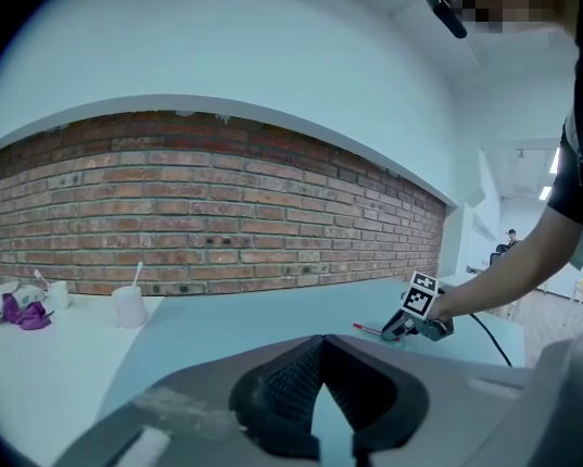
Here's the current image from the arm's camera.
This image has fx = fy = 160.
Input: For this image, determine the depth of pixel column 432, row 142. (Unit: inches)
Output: around 32.6 inches
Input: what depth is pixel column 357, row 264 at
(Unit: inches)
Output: around 32.0 inches
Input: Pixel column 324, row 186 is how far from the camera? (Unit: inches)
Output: around 28.0 inches
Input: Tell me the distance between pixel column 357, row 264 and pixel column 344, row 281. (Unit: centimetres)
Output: around 11.9 centimetres
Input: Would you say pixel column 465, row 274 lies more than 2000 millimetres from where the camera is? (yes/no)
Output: no
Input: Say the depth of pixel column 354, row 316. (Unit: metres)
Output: around 0.467 metres
